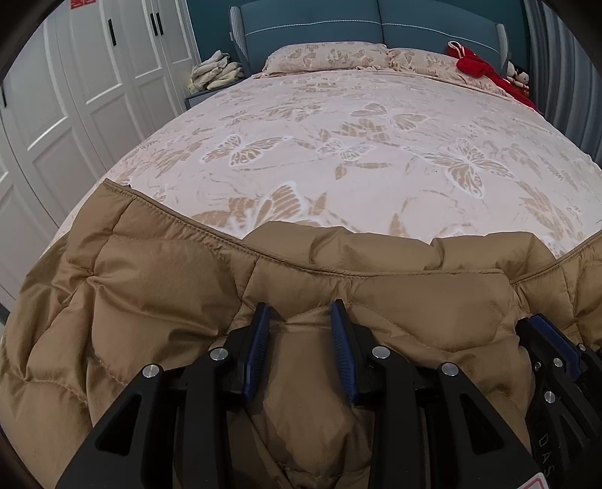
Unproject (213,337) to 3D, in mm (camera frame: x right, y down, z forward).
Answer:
(-43, 41, 102)

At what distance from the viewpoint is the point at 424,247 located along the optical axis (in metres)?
0.121

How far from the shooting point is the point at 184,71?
119.5cm

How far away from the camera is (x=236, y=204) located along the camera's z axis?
222 millimetres

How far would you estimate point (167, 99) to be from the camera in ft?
3.767

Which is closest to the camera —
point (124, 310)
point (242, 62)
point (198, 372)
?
point (198, 372)

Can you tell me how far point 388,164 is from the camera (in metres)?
0.237

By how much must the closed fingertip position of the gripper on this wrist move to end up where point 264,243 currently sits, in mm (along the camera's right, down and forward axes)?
(-22, -40, 7)

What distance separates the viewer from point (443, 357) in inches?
3.11

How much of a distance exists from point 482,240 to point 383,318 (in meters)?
0.083

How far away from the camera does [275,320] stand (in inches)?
4.59

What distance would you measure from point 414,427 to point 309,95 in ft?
2.107

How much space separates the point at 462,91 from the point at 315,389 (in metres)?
1.141

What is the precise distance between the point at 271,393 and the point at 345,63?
4.175 feet

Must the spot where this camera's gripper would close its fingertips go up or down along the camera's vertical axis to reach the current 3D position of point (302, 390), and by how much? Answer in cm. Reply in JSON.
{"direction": "down", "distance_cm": 2.2}

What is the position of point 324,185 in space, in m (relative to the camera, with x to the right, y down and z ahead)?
(0.022, -0.067, 0.224)

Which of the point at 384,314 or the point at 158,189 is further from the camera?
the point at 158,189

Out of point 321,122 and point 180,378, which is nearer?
point 180,378

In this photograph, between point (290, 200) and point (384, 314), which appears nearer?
point (384, 314)

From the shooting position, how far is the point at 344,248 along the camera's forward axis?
0.130 meters

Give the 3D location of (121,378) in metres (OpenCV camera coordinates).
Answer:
(-0.078, 0.054, 0.067)

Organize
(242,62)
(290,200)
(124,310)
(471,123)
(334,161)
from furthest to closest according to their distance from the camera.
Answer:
(242,62)
(471,123)
(334,161)
(290,200)
(124,310)

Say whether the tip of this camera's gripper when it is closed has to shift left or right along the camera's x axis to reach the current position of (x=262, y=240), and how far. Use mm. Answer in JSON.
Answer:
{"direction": "left", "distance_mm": 24}

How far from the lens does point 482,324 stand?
0.264 feet

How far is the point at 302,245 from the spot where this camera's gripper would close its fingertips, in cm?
3.9

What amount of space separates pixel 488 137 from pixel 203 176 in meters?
0.486

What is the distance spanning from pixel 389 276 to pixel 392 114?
383mm
